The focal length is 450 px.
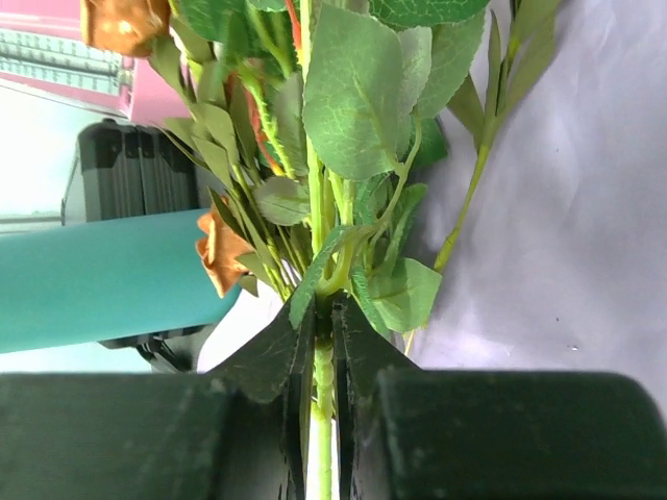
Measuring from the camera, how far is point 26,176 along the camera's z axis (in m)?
0.661

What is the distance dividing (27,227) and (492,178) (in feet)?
2.669

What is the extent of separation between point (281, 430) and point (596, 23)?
14.8cm

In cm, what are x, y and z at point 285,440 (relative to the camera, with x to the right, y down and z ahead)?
(-0.8, 3.1, 7.3)

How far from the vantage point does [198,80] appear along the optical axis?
0.648 feet

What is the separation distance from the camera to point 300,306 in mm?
123

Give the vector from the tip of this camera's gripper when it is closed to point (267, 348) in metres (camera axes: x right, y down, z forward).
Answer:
(-0.011, 0.003, -0.055)

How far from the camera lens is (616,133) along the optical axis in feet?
0.441

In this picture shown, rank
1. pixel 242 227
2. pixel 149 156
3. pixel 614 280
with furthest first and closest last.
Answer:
pixel 149 156 → pixel 242 227 → pixel 614 280

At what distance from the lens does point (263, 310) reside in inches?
13.09

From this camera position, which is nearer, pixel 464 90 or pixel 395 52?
pixel 395 52

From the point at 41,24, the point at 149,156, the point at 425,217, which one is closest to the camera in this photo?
the point at 425,217

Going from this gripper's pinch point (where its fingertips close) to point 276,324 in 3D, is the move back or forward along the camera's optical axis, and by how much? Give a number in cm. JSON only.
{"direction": "back", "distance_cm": 3.8}

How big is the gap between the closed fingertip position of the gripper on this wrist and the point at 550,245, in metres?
0.080

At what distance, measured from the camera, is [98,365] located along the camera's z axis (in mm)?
751

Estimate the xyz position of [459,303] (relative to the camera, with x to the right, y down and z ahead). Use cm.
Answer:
(5.2, 2.2, 18.7)

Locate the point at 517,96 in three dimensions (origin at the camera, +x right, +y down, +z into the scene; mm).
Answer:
(66, -55, 160)

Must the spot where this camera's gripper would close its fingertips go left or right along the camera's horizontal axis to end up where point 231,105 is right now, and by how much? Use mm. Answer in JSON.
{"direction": "left", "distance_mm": 39}

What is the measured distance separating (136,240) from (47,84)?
15.1cm

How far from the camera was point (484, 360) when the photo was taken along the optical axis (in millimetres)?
178

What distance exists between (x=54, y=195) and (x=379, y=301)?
28.79 inches

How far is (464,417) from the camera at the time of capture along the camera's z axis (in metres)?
0.032

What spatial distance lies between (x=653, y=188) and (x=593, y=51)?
4.7 centimetres

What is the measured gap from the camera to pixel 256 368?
8.4cm

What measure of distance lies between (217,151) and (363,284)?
0.091 meters

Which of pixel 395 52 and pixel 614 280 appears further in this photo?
pixel 614 280
